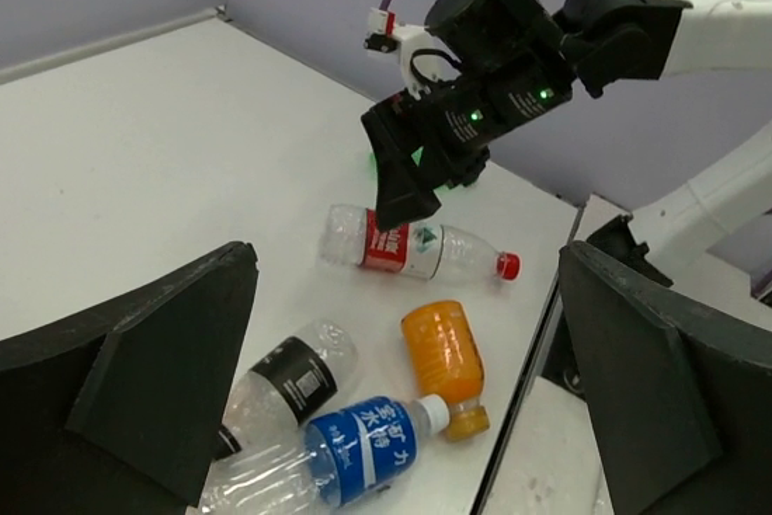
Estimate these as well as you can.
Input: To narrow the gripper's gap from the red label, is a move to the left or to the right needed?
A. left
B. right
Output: A.
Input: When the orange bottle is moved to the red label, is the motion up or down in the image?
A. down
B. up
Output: B.
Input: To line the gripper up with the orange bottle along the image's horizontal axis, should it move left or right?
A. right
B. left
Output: A.
